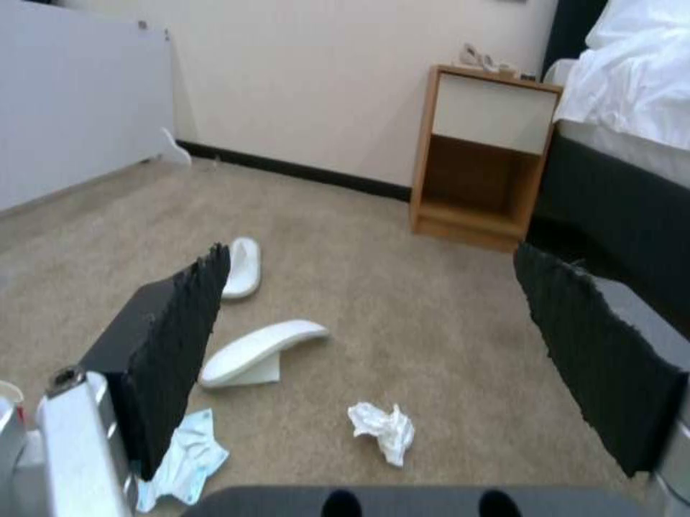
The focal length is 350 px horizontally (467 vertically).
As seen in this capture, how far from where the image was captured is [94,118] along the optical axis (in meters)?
1.19

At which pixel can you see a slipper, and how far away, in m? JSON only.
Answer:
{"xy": [259, 349], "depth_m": 0.626}

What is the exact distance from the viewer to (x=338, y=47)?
1.45 m

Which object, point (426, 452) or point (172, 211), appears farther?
point (172, 211)

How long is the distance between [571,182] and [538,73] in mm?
523

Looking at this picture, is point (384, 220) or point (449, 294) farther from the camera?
point (384, 220)

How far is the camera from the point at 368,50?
4.732 ft

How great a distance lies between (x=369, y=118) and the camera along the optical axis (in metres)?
1.52

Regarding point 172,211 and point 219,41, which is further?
point 219,41

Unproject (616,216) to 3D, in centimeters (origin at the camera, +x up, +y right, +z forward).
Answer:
(7.5, 64.9, 83.7)

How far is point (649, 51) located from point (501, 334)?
57.3 centimetres

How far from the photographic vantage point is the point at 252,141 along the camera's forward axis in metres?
1.62

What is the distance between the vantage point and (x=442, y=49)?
1406 millimetres

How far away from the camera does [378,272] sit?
102.6cm

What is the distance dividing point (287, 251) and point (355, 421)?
561 mm

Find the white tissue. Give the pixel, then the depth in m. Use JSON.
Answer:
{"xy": [382, 429], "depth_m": 0.549}

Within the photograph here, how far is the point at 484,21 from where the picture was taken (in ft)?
4.45

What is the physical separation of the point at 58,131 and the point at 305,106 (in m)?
0.88

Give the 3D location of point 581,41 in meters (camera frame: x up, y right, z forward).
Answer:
(0.568, 0.819, 1.216)
